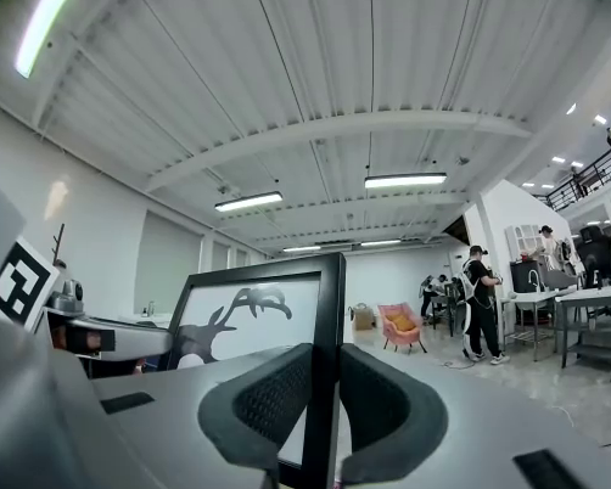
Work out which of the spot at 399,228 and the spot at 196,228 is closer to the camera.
the spot at 196,228
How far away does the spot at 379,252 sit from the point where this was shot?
approximately 5.21m
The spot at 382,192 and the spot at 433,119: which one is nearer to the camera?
the spot at 433,119
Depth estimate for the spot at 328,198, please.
approximately 3.43m
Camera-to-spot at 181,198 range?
approximately 3.13m
